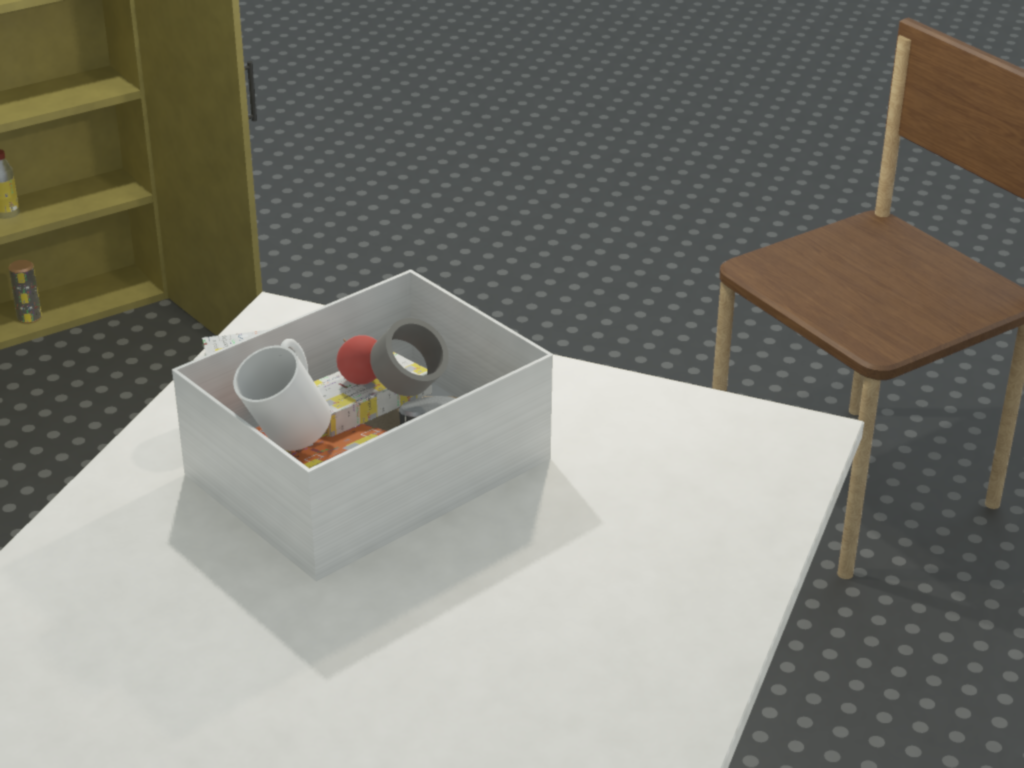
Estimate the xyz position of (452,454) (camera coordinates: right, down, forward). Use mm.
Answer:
(-77, 91, 2330)

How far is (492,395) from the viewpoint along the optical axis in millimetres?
2335

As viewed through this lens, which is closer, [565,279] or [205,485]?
[205,485]

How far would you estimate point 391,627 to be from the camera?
218.3 centimetres

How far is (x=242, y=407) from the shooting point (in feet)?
8.06

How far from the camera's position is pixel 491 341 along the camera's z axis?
2.48 m

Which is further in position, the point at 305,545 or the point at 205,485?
the point at 205,485

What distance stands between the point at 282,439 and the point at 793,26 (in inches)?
139.26

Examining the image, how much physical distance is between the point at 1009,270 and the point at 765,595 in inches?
86.95

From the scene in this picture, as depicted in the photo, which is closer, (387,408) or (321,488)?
(321,488)

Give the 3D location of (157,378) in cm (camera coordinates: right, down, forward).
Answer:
(-74.9, -1.2, 380.0)

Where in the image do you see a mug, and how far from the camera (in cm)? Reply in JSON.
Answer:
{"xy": [290, 408], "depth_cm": 226.0}

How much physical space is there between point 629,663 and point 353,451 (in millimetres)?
421

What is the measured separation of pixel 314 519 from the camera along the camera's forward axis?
7.231 feet

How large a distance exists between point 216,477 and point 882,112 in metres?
3.05

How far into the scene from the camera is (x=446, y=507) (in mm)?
2368

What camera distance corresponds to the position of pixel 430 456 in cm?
230.2

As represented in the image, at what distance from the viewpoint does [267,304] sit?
9.246 feet
